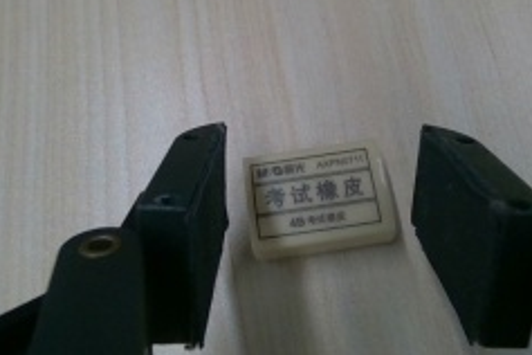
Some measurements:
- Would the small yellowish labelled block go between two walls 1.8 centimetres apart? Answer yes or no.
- no
